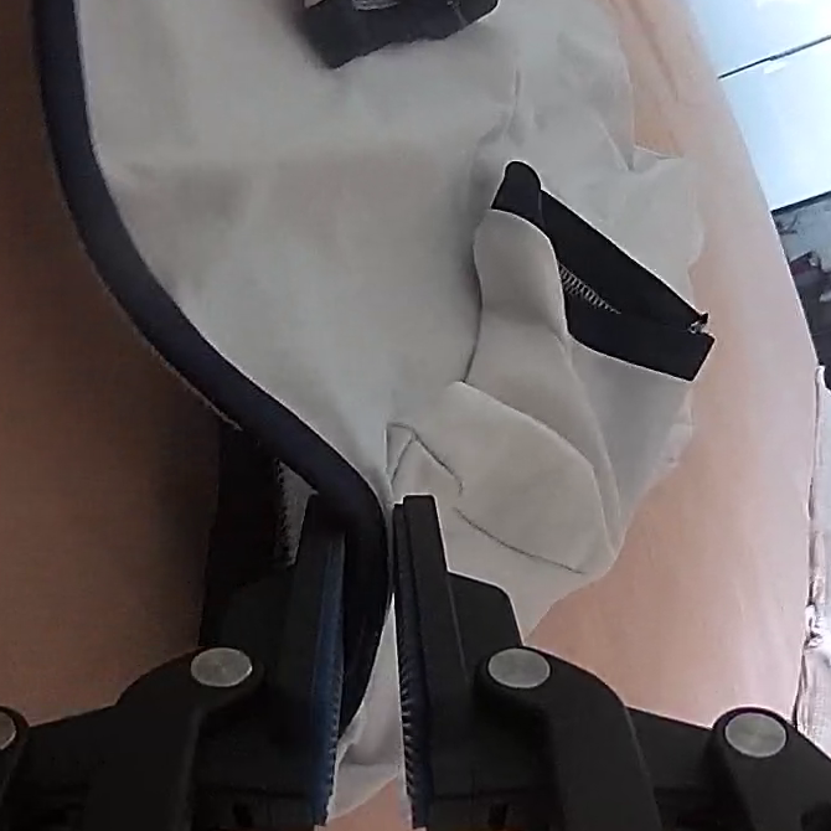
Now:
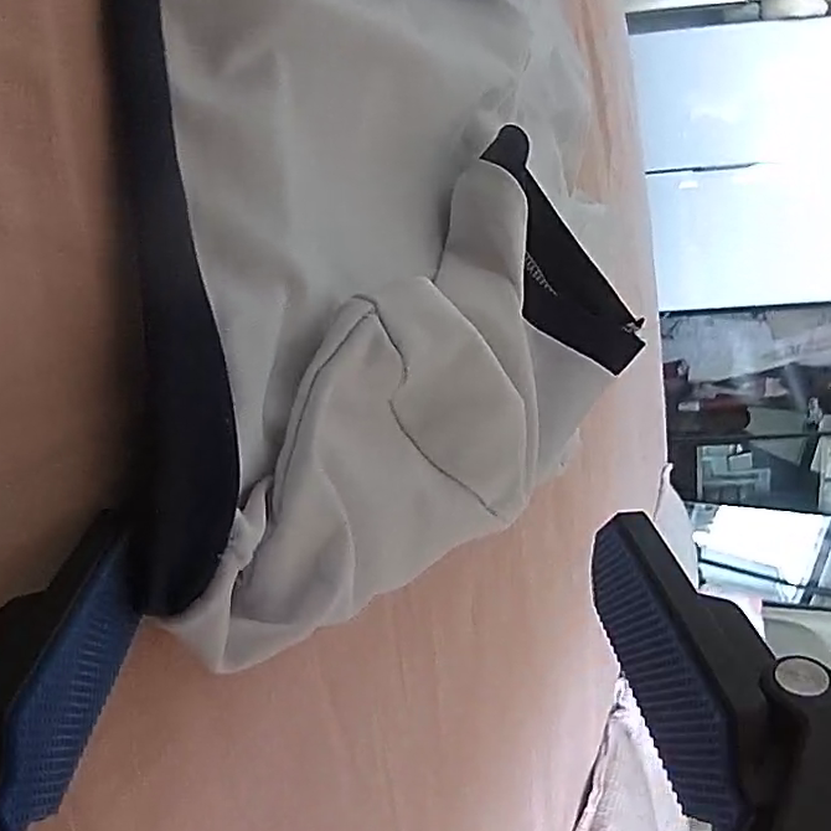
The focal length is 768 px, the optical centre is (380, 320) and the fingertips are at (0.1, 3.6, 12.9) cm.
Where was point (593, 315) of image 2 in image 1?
[656, 324]
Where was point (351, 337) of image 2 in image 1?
[400, 470]
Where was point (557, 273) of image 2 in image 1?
[609, 288]
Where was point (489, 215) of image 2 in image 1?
[515, 266]
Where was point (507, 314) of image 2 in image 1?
[556, 369]
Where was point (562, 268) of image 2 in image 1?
[612, 283]
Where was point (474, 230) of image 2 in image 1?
[505, 285]
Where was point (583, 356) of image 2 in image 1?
[654, 371]
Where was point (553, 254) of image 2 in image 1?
[600, 271]
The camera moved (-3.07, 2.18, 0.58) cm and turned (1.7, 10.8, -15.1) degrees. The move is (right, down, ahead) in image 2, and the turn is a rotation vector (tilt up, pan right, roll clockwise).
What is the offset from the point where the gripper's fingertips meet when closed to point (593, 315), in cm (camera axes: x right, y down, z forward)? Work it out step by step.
In image 1: (656, 324)
Lens distortion: small
Without the rotation = (656, 324) rotated by (-1.7, -10.8, 15.1) degrees = (490, 396)
Disparity in x = 490 - 593 = -103 px
Pixels from centre = 490 - 380 = 110 px
Depth = (focal length * move right - pixels from centre * move ahead) / disparity = (768 * (-3.07) - 110 * 0.58) / (-103) = (-2357.76 - 63.8) / (-103) = -2421.56 / (-103) = 23.5 cm
Right of the camera ≈ 6.7 cm
Down from the camera ≈ -0.1 cm
From the fingertips = (right, down, depth) - fingertips = (6.7, -0.1, 23.5) - (0.1, 3.6, 12.9) = (6.6, -3.7, 10.6) cm
Between the fingers? no
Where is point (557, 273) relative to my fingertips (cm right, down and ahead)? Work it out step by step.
In image 1: (609, 288)
Lens distortion: small
Without the rotation = (609, 288) rotated by (-1.7, -10.8, 15.1) degrees = (457, 351)
Disparity in x = 457 - 557 = -100 px
Pixels from centre = 457 - 380 = 77 px
Depth = (focal length * move right - pixels from centre * move ahead) / disparity = (768 * (-3.07) - 77 * 0.58) / (-100) = (-2357.76 - 44.66) / (-100) = -2402.42 / (-100) = 24.0 cm
Right of the camera ≈ 5.7 cm
Down from the camera ≈ -1.5 cm
From the fingertips = (right, down, depth) - fingertips = (5.7, -1.5, 24.0) - (0.1, 3.6, 12.9) = (5.6, -5.1, 11.1) cm
Between the fingers? no
